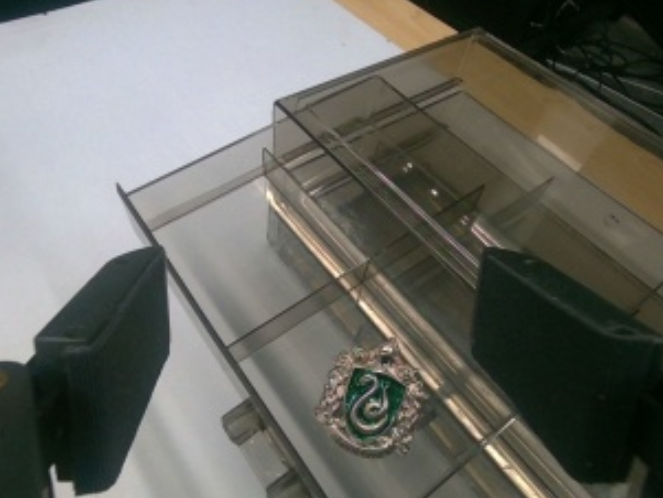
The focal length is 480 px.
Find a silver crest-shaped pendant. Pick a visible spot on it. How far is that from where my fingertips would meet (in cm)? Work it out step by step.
Where the fingertips would meet: pixel (306, 274), depth ≈ 11.2 cm
Silver crest-shaped pendant: pixel (373, 399), depth ≈ 16.0 cm
Forward = object depth − fingertip depth = 16.0 − 11.2 = 4.8 cm
Right of the fingertips ≈ 2.6 cm
Down from the fingertips ≈ 4.5 cm
Distance = √(forward² + right² + down²) = √(4.8² + 2.6² + 4.5²) = 7.1 cm
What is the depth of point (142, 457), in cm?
21.9
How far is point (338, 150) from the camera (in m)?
0.191
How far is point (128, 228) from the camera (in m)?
0.297
